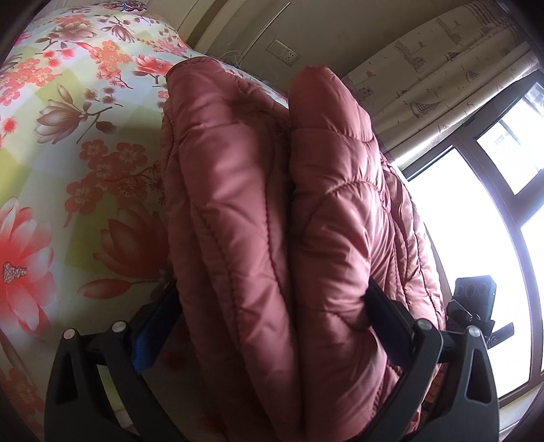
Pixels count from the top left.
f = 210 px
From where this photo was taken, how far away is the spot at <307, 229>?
7.6 centimeters
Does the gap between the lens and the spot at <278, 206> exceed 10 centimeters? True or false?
false
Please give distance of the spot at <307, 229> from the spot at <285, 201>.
1.4 centimeters
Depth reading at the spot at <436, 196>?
83.6 centimeters
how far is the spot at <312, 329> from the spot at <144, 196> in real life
12.6 centimeters
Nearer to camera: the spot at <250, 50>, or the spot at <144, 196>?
the spot at <144, 196>
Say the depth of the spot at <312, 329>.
7.0 centimeters
